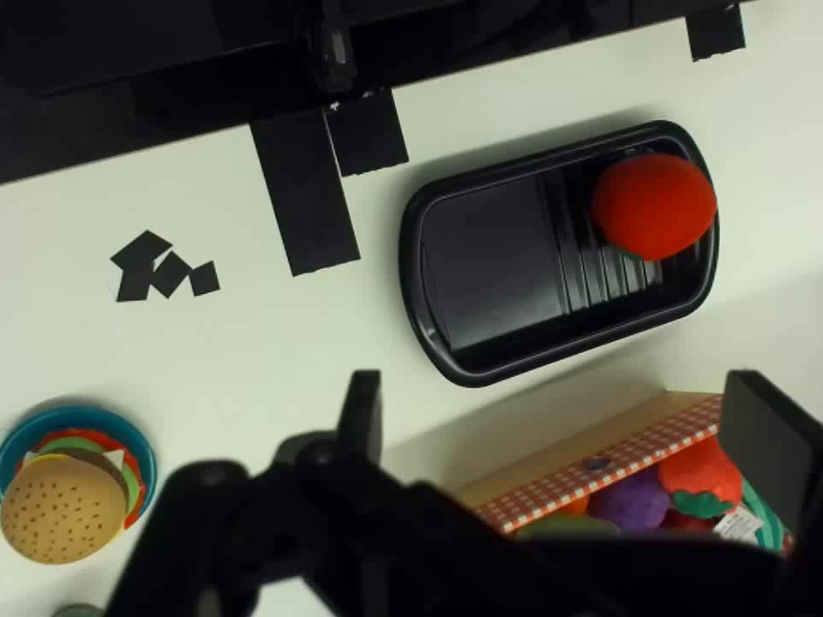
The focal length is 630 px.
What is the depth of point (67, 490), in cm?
37.7
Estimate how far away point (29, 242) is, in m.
0.40
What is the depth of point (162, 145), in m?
0.41
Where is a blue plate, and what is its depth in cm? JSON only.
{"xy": [79, 416], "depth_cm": 42.4}
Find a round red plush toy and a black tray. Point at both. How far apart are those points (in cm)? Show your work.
Round red plush toy: at (654, 202), depth ~ 43.2 cm
Black tray: at (525, 294), depth ~ 49.4 cm
Offset in the image plane ~ 10.0 cm
Depth offset = 49.4 - 43.2 = 6.2 cm
Straight-line distance = sqrt(offset in the image plane**2 + depth offset**2) = sqrt(10.0**2 + 6.2**2) = 11.8 cm
